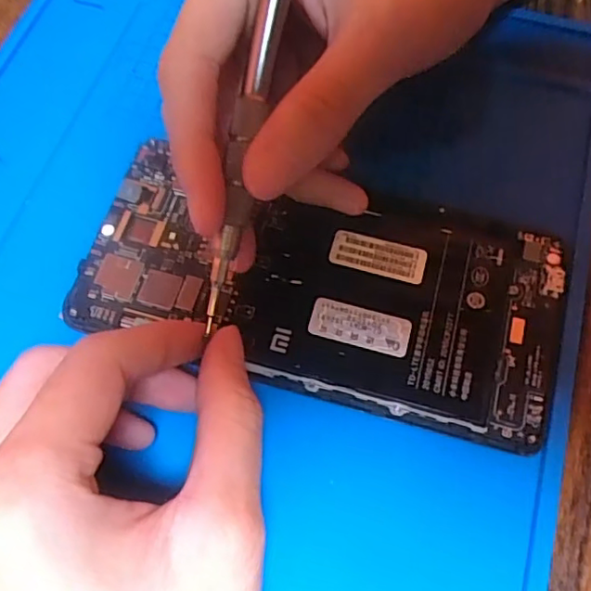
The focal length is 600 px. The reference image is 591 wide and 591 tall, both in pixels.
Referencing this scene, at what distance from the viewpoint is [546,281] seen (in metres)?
0.190

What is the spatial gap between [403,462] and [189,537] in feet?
0.232

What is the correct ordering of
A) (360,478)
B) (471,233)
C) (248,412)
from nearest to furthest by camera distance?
(248,412) < (360,478) < (471,233)

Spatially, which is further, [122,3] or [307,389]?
[122,3]

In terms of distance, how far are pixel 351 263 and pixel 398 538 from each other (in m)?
0.083

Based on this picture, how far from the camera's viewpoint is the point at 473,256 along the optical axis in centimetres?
19.6

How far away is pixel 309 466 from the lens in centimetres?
17.3

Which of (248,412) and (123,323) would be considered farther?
(123,323)

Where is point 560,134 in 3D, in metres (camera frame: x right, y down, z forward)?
(0.098, -0.059, 0.222)

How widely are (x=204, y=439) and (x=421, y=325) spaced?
0.254 ft

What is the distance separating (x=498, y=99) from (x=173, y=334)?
151 millimetres

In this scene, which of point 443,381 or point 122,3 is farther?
point 122,3

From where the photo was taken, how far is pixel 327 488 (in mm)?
171

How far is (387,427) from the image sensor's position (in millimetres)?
176

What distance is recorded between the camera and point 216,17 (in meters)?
0.158

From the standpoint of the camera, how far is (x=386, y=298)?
0.624 feet

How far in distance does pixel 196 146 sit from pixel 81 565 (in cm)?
9.8

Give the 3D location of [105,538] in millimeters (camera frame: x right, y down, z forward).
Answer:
(-36, 46, 115)

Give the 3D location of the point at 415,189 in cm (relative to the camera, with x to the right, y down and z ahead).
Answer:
(4.2, -3.7, 21.0)

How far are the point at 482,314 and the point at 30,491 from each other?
0.444 feet

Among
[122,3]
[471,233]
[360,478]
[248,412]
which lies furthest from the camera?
[122,3]

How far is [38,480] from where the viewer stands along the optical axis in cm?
10.9

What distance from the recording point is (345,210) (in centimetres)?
19.0
